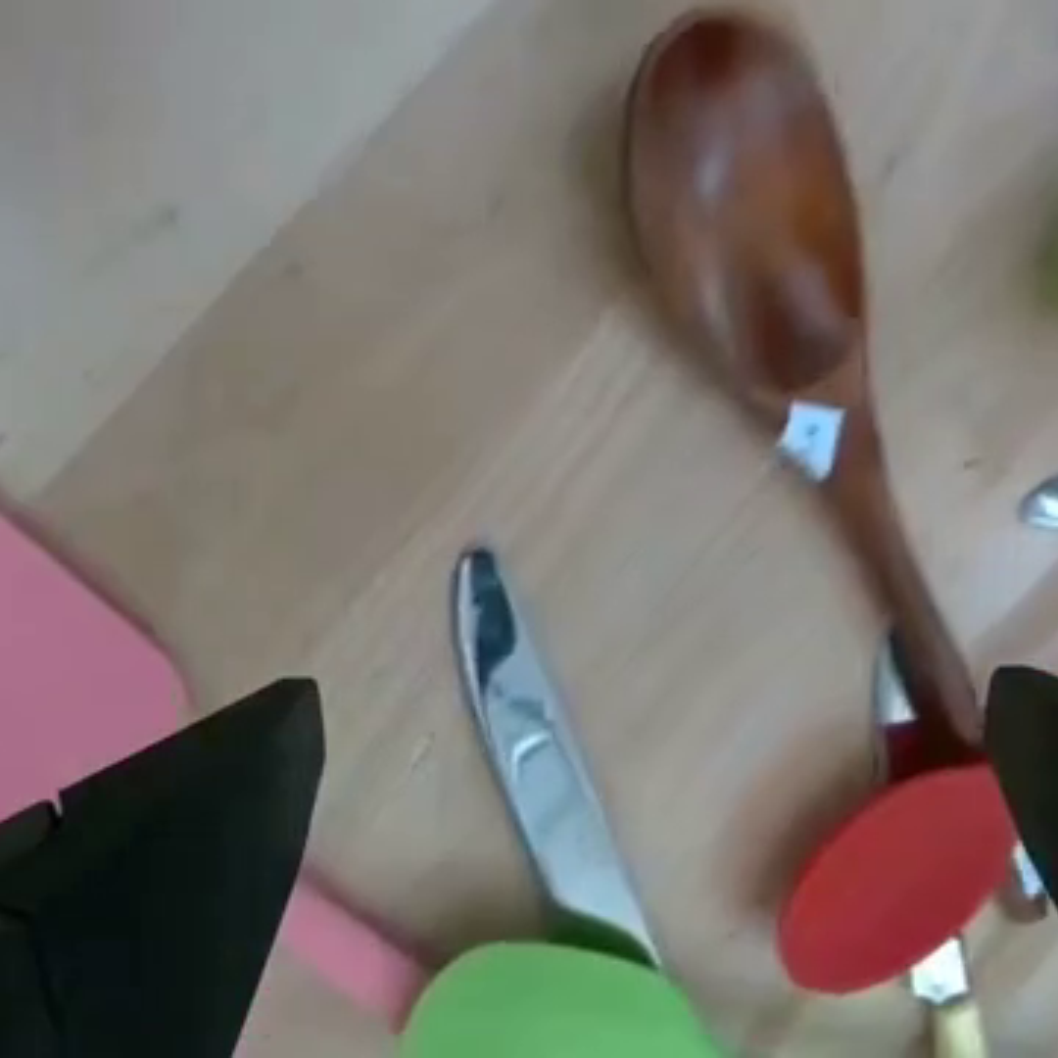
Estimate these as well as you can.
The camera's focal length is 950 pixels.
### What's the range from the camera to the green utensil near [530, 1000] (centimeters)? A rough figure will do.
I'd say 18 cm.

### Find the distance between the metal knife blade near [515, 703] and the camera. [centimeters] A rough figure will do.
Around 17 cm.

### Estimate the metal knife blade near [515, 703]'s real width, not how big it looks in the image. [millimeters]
Something like 16 mm.

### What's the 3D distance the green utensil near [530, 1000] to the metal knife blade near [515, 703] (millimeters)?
They're about 56 mm apart.

